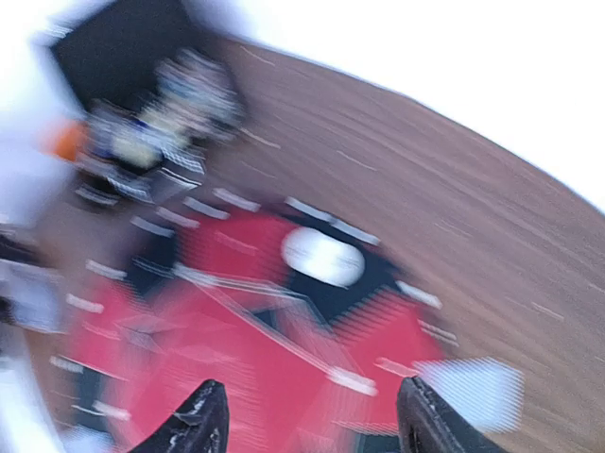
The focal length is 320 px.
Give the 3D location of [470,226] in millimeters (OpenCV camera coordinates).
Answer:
(182, 2, 327)

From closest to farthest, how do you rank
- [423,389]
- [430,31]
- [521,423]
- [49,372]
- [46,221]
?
[423,389], [521,423], [430,31], [49,372], [46,221]

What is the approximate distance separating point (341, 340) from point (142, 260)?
11.79 inches

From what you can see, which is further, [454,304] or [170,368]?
[170,368]

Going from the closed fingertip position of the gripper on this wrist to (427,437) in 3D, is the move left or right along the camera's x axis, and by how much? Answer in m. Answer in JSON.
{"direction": "right", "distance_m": 0.031}

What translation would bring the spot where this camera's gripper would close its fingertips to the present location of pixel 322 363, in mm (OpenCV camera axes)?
(14, 83, 204)

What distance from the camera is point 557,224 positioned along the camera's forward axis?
0.30 m

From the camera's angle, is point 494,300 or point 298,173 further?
point 298,173

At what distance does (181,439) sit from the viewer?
6.0 cm

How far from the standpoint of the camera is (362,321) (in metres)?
0.31

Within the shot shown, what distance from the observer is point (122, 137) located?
1.602 ft

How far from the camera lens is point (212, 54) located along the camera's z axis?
20.73 inches

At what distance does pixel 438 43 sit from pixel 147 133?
465 millimetres

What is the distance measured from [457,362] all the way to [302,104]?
42.2 centimetres

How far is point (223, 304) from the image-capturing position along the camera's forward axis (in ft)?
1.16

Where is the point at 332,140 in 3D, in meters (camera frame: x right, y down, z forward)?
(0.035, -0.116, 0.435)

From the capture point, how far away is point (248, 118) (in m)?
0.51

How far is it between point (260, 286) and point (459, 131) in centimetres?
32.7

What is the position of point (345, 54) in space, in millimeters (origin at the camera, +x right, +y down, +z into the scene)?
(62, -273, 466)

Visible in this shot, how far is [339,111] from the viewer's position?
460 millimetres

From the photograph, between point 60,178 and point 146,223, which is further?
point 60,178

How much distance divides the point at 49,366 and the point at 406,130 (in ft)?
2.17

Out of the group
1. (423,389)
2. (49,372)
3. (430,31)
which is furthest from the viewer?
(49,372)

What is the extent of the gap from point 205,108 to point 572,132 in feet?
1.72

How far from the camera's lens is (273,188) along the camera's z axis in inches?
16.52

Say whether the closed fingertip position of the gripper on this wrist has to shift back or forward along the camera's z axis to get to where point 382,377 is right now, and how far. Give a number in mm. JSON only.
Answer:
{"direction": "forward", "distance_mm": 184}

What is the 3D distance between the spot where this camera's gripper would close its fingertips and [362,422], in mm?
218
